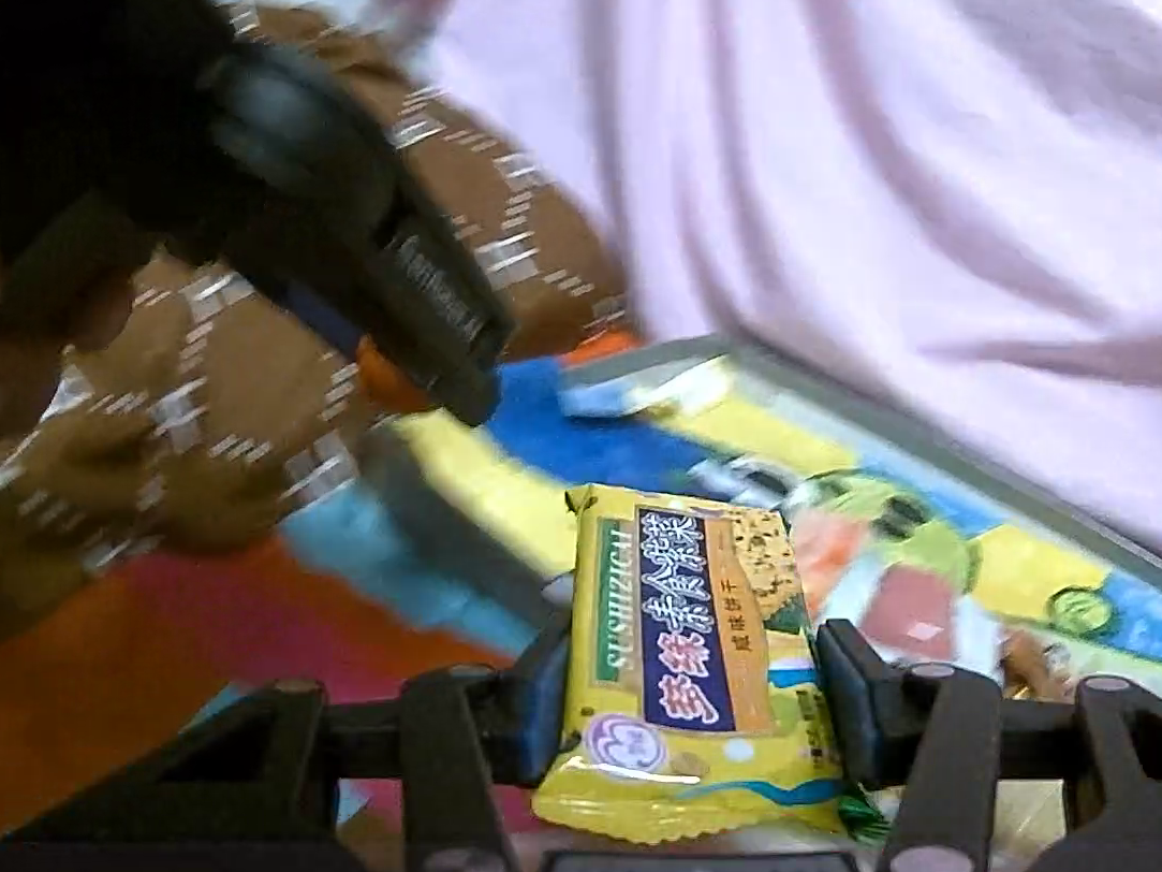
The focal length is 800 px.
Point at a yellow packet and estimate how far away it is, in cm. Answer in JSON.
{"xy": [695, 724], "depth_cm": 11.3}
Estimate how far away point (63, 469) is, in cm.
22.5
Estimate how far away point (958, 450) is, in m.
0.429
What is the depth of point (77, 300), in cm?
10.3
